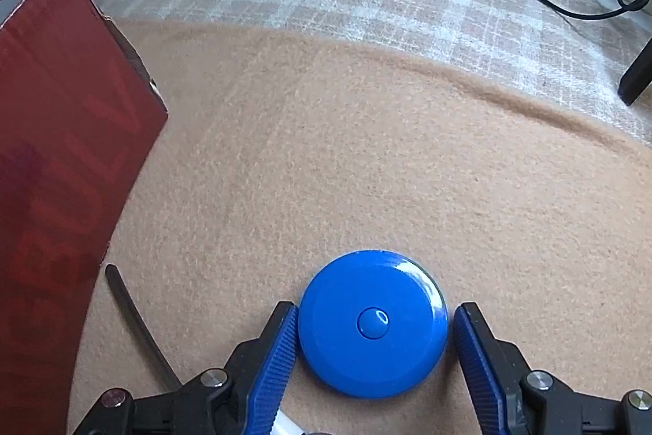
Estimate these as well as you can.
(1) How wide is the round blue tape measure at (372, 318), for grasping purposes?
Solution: Somewhere near 4.9cm.
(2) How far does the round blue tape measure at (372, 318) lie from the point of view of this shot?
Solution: Close to 11.1cm.
